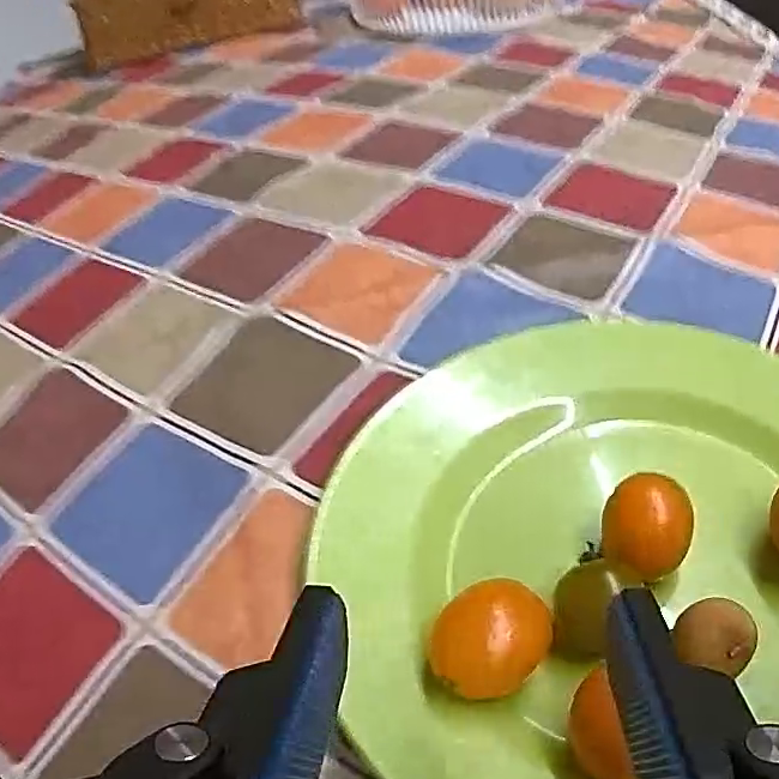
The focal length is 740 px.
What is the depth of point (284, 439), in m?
0.289
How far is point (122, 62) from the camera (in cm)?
68.1
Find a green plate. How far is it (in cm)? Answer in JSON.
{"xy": [487, 472], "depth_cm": 26.4}
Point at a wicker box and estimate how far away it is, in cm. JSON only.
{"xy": [181, 1], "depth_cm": 66.1}
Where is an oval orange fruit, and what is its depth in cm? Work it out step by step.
Position in the image: (647, 511)
Opposite edges: (623, 563), (675, 481)
Apparent size = √((675 - 623)² + (563 - 481)²) = 97 px
Physical size ≈ 3.1 cm
Distance from the camera = focal length × physical size / apparent size = 740 × 3.1 / 97 = 23.6 cm
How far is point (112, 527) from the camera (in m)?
0.259
